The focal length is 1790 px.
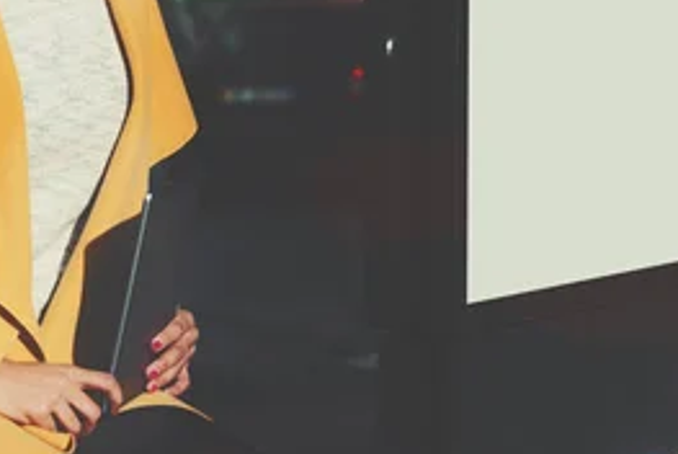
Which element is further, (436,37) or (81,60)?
(436,37)

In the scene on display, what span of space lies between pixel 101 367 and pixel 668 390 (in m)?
3.12

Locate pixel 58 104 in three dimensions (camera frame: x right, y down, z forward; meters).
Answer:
(-0.43, -0.19, 2.69)

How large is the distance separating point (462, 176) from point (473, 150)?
0.09 metres

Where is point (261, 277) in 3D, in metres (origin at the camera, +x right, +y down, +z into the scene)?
(-0.40, 0.26, 9.25)

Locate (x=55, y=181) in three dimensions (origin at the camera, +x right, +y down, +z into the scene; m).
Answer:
(-0.43, -0.07, 2.69)

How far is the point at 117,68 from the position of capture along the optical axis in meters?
2.79

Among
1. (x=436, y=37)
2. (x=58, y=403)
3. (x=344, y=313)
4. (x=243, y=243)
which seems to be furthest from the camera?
(x=243, y=243)

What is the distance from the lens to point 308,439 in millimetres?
4931

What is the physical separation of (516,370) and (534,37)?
90 cm

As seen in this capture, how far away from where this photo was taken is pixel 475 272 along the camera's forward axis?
4.65 metres

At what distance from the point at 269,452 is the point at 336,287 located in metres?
4.21

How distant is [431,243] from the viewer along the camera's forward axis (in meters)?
4.58

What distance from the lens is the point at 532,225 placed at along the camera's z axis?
490 cm

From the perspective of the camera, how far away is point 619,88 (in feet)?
17.2

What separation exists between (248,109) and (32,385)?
24.5 ft

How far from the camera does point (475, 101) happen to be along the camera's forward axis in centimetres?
463

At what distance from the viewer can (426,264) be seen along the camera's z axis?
4583 millimetres

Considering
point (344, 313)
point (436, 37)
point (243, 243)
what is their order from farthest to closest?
point (243, 243), point (344, 313), point (436, 37)

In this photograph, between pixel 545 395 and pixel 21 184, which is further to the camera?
pixel 545 395

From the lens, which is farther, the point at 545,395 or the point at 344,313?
the point at 344,313

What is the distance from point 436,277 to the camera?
15.0ft

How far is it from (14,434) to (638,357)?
316 centimetres
